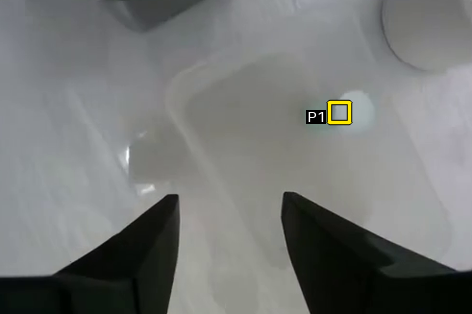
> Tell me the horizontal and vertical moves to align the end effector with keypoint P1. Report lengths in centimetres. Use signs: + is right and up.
7, 1
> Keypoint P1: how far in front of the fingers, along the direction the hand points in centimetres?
10
